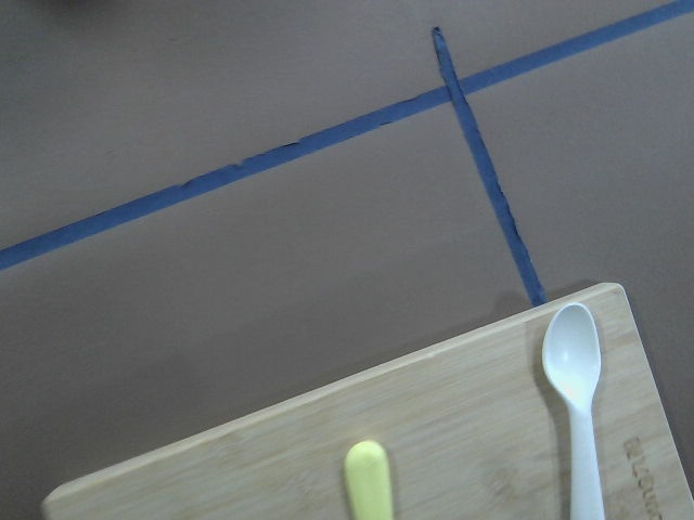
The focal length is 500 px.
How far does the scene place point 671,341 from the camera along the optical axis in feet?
1.005

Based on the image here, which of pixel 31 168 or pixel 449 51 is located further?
pixel 449 51

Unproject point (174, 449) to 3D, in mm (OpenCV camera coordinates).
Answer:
(-91, 97, 263)

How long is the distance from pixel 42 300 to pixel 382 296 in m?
0.185

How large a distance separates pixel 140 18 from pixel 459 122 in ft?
0.625

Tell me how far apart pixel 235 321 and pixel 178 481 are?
0.087 metres

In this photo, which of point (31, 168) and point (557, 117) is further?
point (557, 117)

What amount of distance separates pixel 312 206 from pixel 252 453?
0.452 ft

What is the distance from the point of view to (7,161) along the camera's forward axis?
0.890ft

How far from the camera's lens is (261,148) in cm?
28.6

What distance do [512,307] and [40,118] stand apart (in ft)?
0.935

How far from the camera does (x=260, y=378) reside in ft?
0.924

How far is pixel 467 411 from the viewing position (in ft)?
0.898

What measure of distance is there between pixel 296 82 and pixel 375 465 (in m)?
0.216

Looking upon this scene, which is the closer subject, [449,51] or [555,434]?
[555,434]

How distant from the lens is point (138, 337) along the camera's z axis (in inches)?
10.86

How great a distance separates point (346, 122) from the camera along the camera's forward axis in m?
0.291

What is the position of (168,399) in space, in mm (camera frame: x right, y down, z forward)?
(-98, 75, 276)

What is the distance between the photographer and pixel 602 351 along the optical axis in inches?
11.15

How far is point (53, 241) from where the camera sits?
273 millimetres

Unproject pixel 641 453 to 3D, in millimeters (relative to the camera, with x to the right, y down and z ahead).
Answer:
(166, 108, 283)
